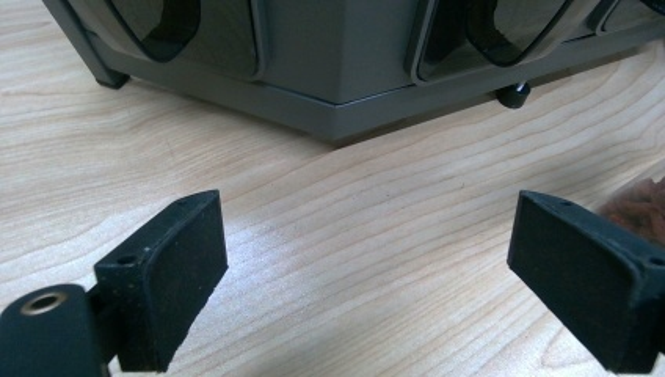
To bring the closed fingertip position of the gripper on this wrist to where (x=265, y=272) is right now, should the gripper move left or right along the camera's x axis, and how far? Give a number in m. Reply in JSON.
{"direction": "left", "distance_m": 0.038}

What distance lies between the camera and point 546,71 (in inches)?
7.69

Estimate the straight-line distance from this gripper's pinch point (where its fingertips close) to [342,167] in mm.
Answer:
62

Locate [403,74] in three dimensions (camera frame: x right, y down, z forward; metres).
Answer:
(0.030, -0.048, 0.143)

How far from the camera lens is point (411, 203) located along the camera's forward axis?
0.565ft

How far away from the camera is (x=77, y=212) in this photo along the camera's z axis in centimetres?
14.1

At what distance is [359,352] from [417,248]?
0.054 meters

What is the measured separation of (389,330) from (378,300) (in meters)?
0.013

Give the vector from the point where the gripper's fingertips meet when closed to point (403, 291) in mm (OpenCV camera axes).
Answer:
(23, 39, 41)

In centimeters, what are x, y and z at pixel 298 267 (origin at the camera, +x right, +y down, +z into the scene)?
(-1.5, 3.5, 15.0)

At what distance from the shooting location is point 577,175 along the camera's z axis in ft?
0.642

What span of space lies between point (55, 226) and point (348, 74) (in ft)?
0.433

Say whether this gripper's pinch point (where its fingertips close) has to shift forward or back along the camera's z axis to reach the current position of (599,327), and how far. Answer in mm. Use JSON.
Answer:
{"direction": "back", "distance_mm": 46}

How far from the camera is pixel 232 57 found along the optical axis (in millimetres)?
130

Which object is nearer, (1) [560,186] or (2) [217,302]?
(2) [217,302]

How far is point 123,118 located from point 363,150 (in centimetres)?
11.8

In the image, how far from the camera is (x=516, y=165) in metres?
0.192

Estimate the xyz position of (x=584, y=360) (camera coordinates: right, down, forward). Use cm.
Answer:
(11.3, 7.7, 15.2)

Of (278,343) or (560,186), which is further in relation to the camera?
(560,186)

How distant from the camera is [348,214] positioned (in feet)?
0.538

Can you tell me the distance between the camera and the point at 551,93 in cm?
22.3

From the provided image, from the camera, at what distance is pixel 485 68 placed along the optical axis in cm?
15.8

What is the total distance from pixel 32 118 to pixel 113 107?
3.3 centimetres

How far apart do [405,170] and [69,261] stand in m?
0.153
